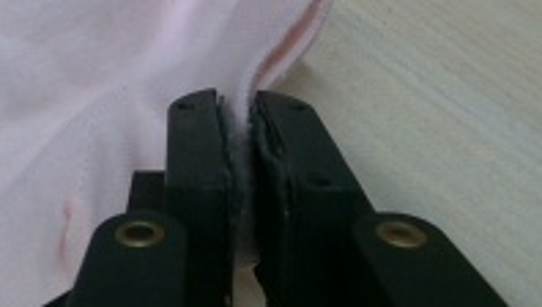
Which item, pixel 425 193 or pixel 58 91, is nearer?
pixel 58 91

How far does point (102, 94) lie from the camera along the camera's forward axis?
4.52 inches

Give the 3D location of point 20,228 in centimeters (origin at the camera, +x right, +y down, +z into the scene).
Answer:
(-4.3, 1.3, 10.0)

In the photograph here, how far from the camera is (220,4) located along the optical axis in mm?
121

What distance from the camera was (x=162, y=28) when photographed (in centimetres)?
12.2

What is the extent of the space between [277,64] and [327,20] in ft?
0.13

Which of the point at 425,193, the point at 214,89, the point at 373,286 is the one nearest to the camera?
the point at 373,286

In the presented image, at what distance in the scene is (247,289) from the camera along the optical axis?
0.11m

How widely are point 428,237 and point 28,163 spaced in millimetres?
73

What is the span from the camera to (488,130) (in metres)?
0.14

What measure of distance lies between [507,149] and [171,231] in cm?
9.2

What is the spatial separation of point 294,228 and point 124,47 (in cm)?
6.1

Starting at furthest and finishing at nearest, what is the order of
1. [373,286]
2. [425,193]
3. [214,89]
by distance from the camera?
1. [425,193]
2. [214,89]
3. [373,286]

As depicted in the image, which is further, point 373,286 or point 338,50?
point 338,50

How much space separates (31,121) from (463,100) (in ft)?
0.31

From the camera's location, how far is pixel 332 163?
8.1 centimetres

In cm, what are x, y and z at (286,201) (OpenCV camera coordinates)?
(0.2, 0.6, 7.8)

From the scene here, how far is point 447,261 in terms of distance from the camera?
0.228ft

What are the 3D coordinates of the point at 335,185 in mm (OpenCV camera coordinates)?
(8, 4, 76)

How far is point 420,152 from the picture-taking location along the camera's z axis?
5.34 inches

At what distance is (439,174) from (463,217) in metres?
0.01

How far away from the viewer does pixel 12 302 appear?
0.10 metres

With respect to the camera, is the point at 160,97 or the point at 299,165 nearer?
the point at 299,165
